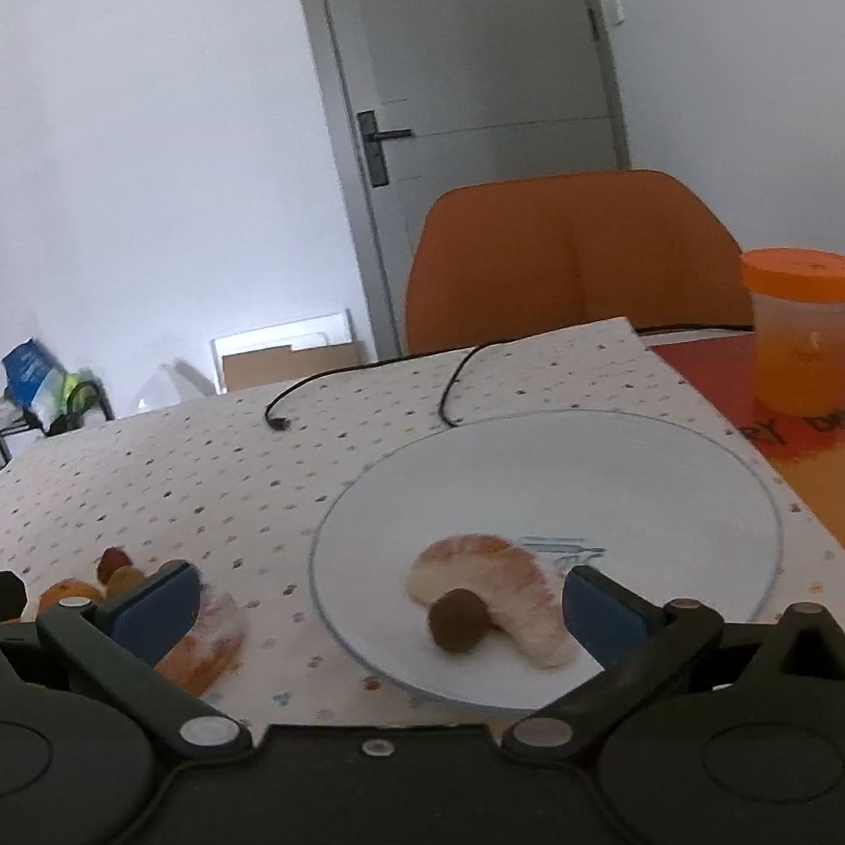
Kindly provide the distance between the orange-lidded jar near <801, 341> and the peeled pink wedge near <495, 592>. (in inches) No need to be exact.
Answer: 11
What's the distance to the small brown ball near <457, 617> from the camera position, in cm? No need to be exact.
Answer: 21
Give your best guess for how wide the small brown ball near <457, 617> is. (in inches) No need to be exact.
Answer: 1
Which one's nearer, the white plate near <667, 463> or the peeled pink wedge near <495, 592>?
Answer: peeled pink wedge
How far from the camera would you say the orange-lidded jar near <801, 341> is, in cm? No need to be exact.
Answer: 30
